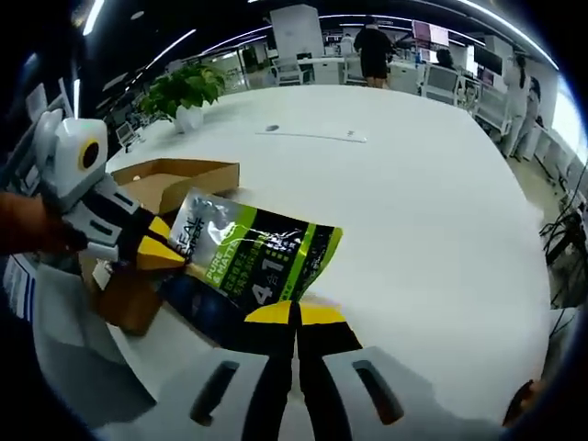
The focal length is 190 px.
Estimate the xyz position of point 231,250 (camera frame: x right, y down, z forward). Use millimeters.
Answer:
(-53, 27, 153)

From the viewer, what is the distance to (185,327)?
18.0 centimetres

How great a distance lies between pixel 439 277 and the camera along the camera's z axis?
17.1cm

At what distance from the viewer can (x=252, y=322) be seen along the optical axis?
0.08m

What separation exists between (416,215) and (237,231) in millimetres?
231

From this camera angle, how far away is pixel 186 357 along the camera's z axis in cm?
15.4

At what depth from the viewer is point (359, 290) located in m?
0.19

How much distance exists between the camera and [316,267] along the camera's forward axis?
13.1 centimetres

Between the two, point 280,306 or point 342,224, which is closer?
point 280,306

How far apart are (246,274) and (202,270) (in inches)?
1.65

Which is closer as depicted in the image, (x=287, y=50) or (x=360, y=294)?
(x=360, y=294)

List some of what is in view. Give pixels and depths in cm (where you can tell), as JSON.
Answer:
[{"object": "pouch", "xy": [257, 257], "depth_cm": 14.6}, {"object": "potted plant", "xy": [184, 87], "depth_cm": 51.4}, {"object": "table", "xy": [413, 202], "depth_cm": 24.8}, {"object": "open cardboard shoe box", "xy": [175, 179]}]

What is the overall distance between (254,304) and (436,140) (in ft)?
1.69

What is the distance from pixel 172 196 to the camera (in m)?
0.19

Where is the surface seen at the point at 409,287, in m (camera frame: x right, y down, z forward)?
(0.125, 0.076, 0.174)

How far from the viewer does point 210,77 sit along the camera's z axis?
0.58 meters

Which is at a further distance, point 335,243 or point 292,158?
point 292,158

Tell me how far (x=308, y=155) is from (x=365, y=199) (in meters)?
0.16
